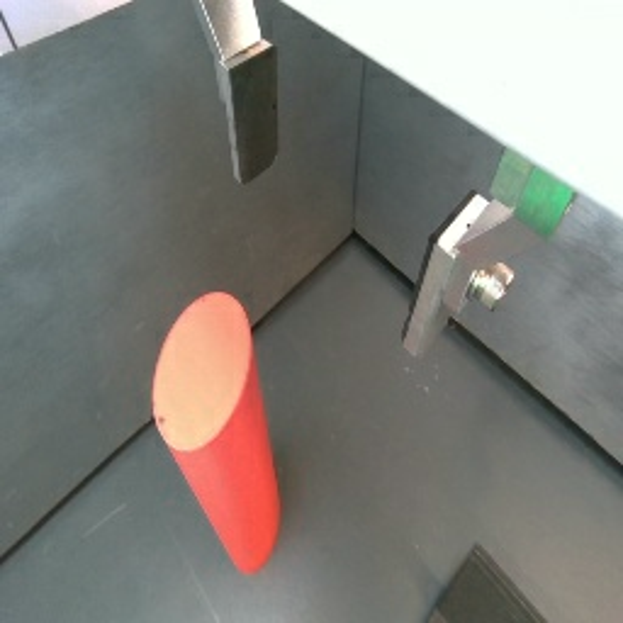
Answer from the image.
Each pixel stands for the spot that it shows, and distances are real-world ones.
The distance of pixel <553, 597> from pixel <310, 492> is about sixteen centimetres.
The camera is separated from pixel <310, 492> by twenty-seven centimetres.
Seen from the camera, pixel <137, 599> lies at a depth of twenty-four centimetres.
